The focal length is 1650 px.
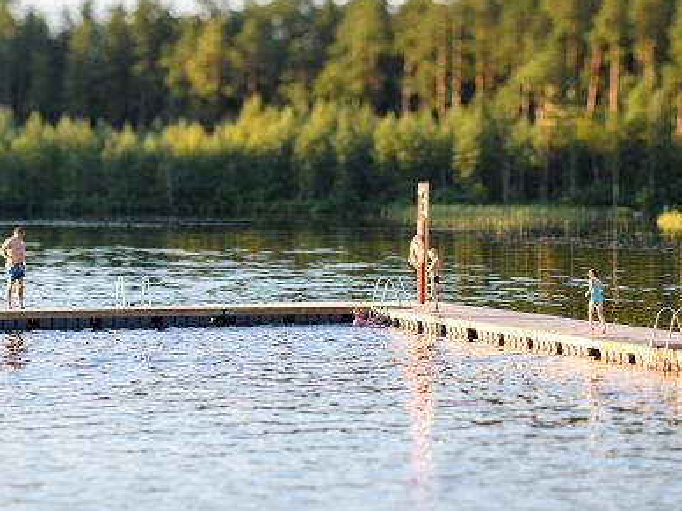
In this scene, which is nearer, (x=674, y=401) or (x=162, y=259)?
(x=674, y=401)

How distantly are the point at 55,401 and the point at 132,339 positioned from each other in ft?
35.7

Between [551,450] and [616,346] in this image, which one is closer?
[551,450]

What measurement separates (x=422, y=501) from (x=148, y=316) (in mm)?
23448

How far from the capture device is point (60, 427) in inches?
1056

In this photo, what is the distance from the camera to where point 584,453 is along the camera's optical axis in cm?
2461

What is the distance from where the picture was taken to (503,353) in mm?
37929

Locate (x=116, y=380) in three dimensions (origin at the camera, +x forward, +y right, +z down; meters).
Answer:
(32.96, -4.49, 2.50)

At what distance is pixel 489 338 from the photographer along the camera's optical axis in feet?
131

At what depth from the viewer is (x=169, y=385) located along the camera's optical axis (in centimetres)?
3234

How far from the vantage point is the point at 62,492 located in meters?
21.4

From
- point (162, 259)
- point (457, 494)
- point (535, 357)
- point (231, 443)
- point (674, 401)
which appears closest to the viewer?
point (457, 494)

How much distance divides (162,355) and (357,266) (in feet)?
117

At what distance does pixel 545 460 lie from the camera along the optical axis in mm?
23968

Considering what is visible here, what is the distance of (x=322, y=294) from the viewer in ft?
184

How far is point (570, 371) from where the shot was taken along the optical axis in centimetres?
3456

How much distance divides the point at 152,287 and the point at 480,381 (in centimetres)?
2857

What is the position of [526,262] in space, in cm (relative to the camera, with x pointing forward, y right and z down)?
(7420, 834, 32)

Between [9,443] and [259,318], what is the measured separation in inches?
774

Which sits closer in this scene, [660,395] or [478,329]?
[660,395]

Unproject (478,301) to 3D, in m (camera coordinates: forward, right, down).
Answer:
(53.17, 4.45, 1.48)

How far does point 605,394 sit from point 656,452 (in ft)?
20.8

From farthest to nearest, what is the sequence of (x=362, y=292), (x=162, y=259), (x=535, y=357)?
1. (x=162, y=259)
2. (x=362, y=292)
3. (x=535, y=357)
